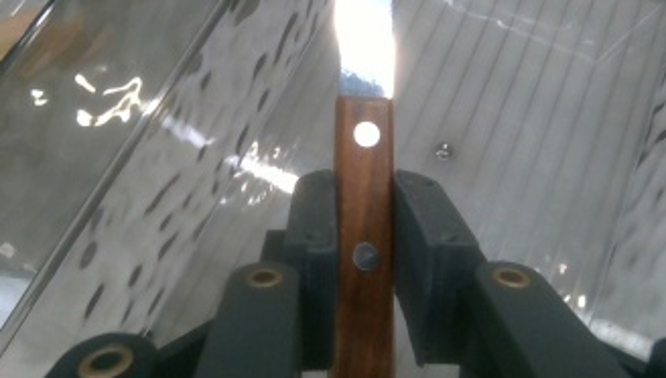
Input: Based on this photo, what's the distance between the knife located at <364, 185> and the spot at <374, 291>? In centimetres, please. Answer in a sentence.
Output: My estimate is 2.0 centimetres.
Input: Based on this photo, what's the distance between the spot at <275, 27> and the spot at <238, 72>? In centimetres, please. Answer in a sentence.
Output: My estimate is 2.6 centimetres.
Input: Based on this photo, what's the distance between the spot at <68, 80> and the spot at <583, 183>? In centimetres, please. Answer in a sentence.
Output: My estimate is 19.7 centimetres.
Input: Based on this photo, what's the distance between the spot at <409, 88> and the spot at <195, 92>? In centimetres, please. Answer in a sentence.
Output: My estimate is 10.3 centimetres.
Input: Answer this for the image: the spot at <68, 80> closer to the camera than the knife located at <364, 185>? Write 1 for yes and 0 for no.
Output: 0
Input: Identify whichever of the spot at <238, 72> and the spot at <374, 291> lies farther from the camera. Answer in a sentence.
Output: The more distant is the spot at <238, 72>.
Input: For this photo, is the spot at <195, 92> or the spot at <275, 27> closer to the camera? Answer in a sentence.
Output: The spot at <195, 92> is closer.
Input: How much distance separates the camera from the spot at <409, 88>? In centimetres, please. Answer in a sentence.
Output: The camera is 19.5 centimetres from the spot at <409, 88>.
